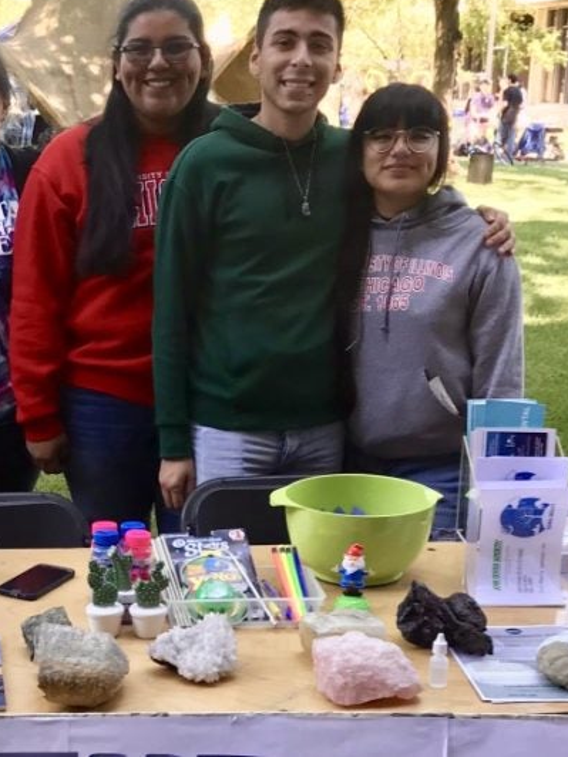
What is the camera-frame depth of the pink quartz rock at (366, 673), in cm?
160.7
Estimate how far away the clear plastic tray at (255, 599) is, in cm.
187.0
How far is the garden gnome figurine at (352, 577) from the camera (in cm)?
190.9
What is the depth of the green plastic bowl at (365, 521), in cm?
201.2
